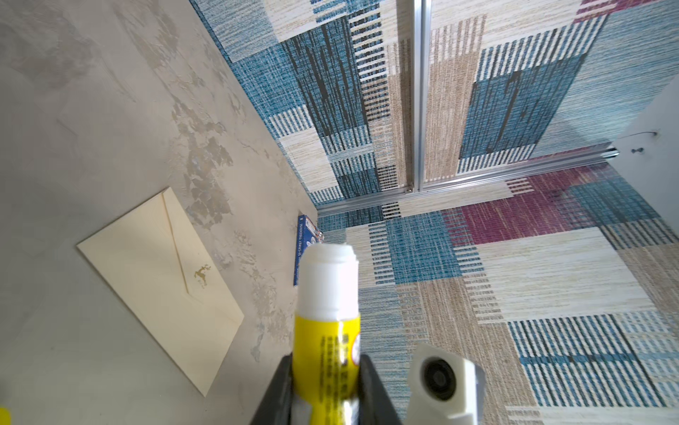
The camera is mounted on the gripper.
- If the two objects switched spots, which would shift left in the camera's view, the envelope near (x=147, y=253) or the glue stick near (x=326, y=349)?
- The glue stick
- If my eyes are on the envelope near (x=147, y=253) and I'm where the camera is, should I glance left or right to spot the glue stick near (x=326, y=349)?
- Right
- If you ran a tape measure from the lens to each object, which of the envelope near (x=147, y=253) or the glue stick near (x=326, y=349) would give the larger reading?
- The envelope
- To make 'the blue printed book near (x=309, y=235) is ___ the camera than the envelope near (x=147, y=253)' true, which would you put in the blank, farther from or closer to?
- Farther from
